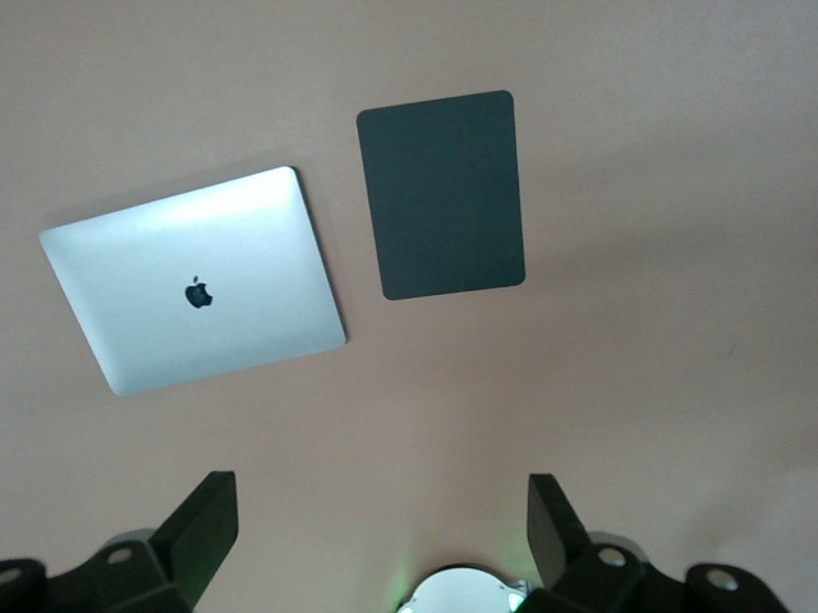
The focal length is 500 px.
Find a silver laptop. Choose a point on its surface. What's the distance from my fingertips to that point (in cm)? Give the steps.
Where the fingertips would meet: at (382, 499), depth ≈ 16.4 cm
Silver laptop: at (197, 284), depth ≈ 56.6 cm
Ahead = object depth − fingertip depth = 56.6 − 16.4 = 40.2 cm
Right of the fingertips ≈ -23.7 cm
Down from the fingertips ≈ -9.4 cm
Straight-line distance = √(ahead² + right² + down²) = √(40.2² + (-23.7)² + (-9.4)²) = 47.6 cm
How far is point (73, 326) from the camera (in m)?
0.595
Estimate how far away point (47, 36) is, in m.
0.500
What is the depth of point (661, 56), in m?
0.496
